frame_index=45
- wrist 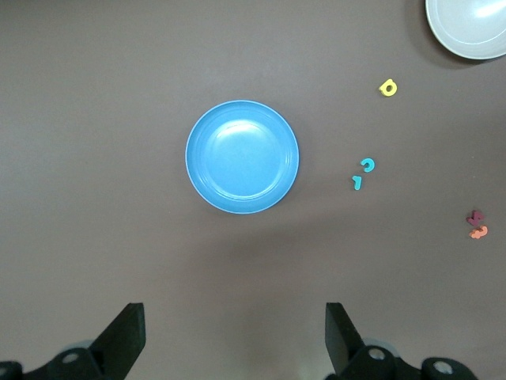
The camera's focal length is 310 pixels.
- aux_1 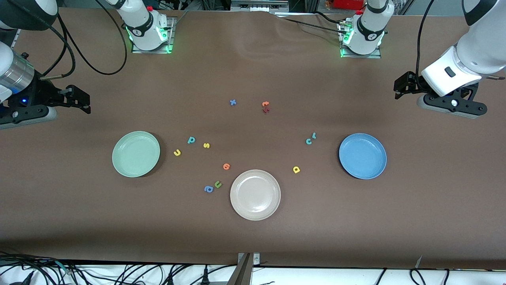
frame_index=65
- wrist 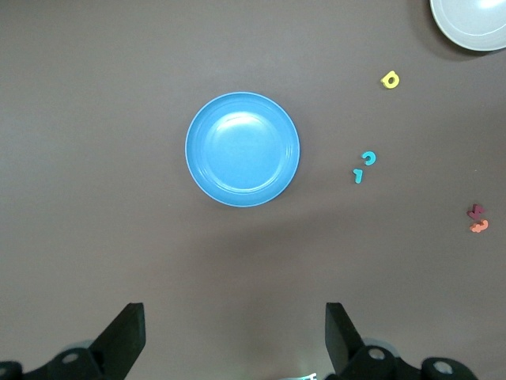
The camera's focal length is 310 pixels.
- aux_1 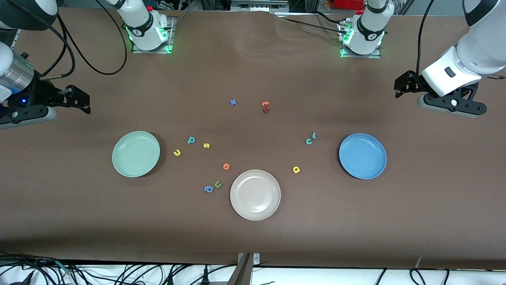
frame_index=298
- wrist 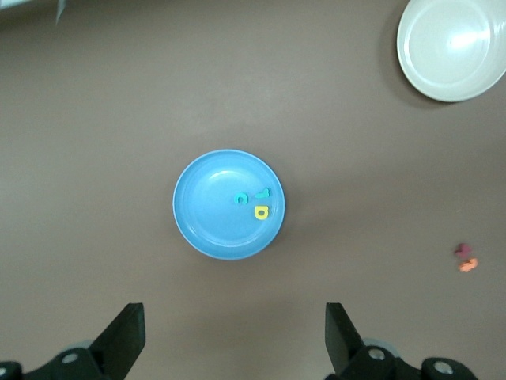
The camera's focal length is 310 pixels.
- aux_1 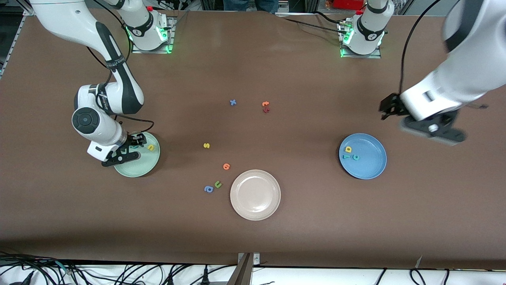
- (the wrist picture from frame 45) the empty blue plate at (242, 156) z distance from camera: 55 cm
